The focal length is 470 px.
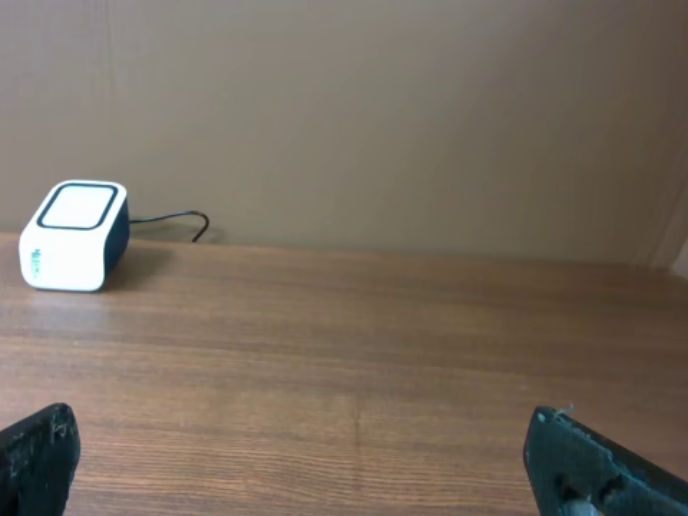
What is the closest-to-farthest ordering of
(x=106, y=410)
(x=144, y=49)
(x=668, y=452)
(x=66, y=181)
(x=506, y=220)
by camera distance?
(x=106, y=410)
(x=668, y=452)
(x=144, y=49)
(x=66, y=181)
(x=506, y=220)

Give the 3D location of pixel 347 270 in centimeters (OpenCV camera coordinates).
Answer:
(0.3, 1.5, 58.6)

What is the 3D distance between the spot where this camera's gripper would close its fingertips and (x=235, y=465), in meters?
0.243

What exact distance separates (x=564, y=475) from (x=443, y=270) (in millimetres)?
536

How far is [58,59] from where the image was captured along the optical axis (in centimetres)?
51.7

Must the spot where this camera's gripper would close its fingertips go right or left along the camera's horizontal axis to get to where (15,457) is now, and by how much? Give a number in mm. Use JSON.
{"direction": "left", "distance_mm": 44}

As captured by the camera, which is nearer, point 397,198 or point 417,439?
point 417,439

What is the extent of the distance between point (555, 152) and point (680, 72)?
16.0 centimetres

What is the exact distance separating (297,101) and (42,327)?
0.373 metres

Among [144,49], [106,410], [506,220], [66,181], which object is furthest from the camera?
[506,220]

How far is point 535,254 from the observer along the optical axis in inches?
26.57

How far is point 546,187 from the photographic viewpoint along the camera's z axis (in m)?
0.635

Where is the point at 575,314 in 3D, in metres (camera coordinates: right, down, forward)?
(0.258, 0.063, 0.544)

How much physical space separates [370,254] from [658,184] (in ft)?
1.273

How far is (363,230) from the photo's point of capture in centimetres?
64.0

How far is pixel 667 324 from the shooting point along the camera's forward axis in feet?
1.796

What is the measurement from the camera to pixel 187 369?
0.386 metres

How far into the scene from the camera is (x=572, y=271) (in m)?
0.651

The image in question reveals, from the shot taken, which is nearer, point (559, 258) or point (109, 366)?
point (109, 366)

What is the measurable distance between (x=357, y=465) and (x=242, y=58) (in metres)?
0.453

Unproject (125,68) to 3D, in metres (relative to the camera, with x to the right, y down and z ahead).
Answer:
(-0.260, -0.226, 0.528)

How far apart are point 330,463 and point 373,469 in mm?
29

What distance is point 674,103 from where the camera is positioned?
60.2 cm

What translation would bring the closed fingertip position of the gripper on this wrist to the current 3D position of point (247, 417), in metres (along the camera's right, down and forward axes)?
(-0.064, 0.085, 0.249)

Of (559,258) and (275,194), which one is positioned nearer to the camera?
(275,194)

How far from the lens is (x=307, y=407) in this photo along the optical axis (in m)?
0.361

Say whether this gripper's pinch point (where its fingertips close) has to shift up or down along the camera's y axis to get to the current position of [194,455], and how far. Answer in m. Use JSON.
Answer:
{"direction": "down", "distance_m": 0.100}
